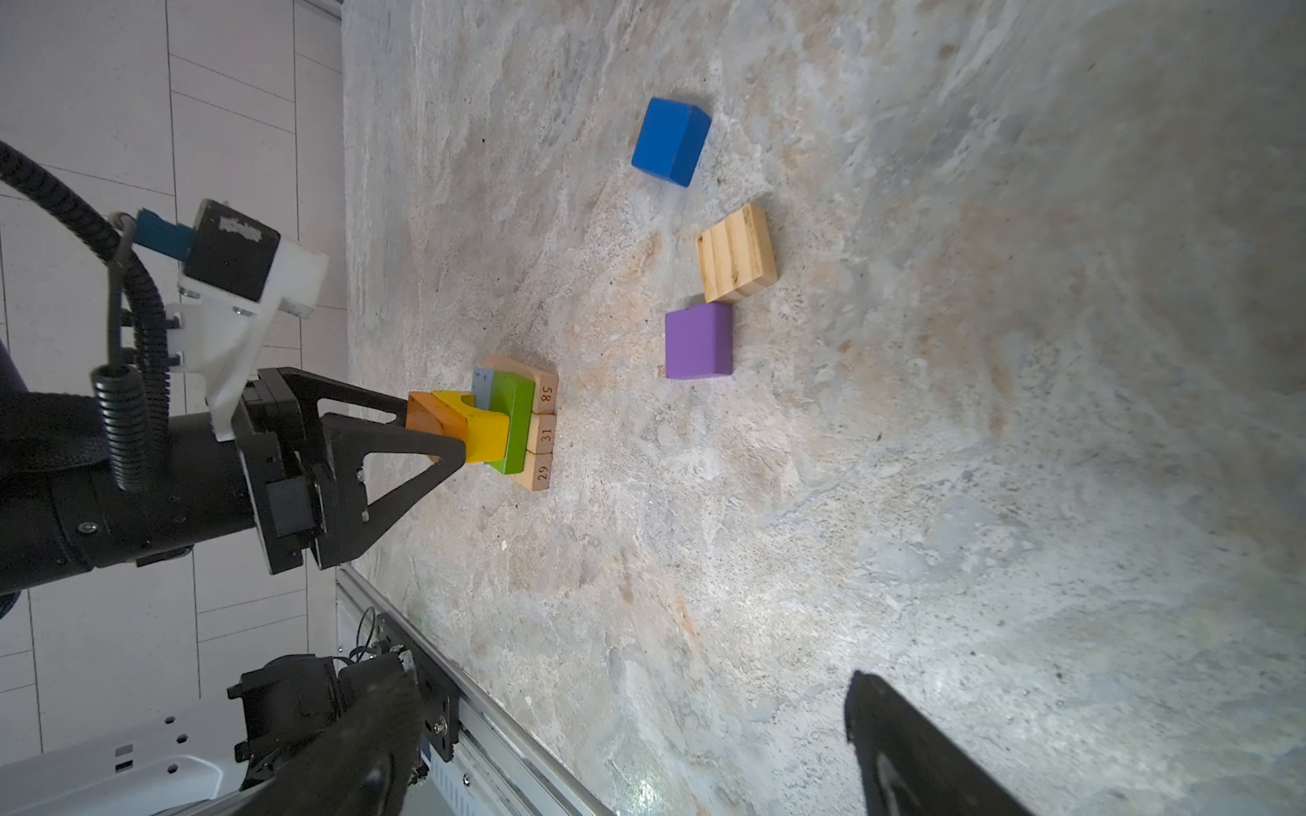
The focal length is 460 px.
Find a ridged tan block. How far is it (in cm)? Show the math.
Position in the image: (737, 262)
Opposite edges: (727, 217), (743, 296)
Size in pixels = sqrt((743 - 727)^2 + (296 - 217)^2) = 81 px
Real size: about 3.3 cm
Distance = focal length * real size / size in pixels = 460 * 3.3 / 81 = 18.7 cm
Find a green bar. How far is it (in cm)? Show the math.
Position in the image: (514, 389)
Opposite edges: (504, 473), (514, 374)
Size in pixels = sqrt((514 - 504)^2 + (473 - 374)^2) = 100 px
Real size: about 6.3 cm
Distance = focal length * real size / size in pixels = 460 * 6.3 / 100 = 29.0 cm
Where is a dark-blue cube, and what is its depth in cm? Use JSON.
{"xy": [673, 134], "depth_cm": 21.7}
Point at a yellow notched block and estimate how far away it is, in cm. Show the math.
Position in the image: (478, 426)
Opposite edges: (410, 392), (505, 450)
Size in pixels = sqrt((505 - 410)^2 + (450 - 392)^2) = 111 px
Real size: about 7.2 cm
Distance = focal length * real size / size in pixels = 460 * 7.2 / 111 = 29.8 cm
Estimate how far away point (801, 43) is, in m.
0.188
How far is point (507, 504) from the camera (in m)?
0.362
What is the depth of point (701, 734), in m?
0.238
